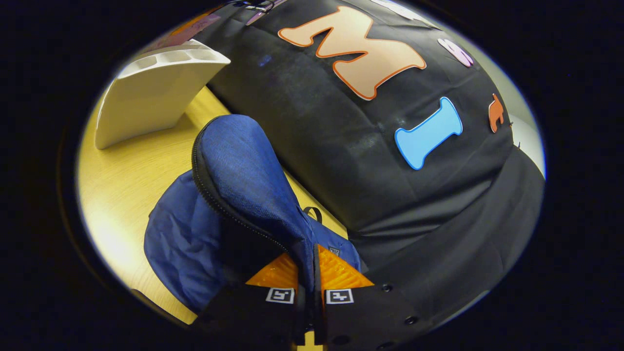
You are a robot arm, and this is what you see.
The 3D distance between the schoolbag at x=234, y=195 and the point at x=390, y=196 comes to 495 mm.
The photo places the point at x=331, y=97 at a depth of 361 mm.
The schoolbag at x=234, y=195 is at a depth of 96 mm.
